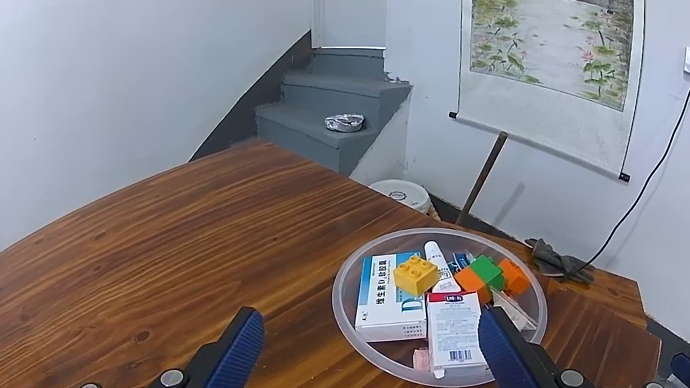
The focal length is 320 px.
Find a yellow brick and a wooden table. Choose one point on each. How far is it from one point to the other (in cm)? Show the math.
Yellow brick: at (415, 274), depth ≈ 29.8 cm
Wooden table: at (162, 252), depth ≈ 42.9 cm
Gap in the image plane ≈ 36.3 cm
Depth gap = 42.9 − 29.8 = 13.1 cm
Straight-line distance = √(gap in the image plane² + depth gap²) = √(36.3² + 13.1²) = 38.6 cm
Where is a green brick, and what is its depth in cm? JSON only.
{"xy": [486, 270], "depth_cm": 30.4}
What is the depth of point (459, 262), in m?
0.362
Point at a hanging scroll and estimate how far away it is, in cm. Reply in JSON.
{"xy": [548, 3], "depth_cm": 82.3}
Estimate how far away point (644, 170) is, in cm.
79.3
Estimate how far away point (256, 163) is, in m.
0.709
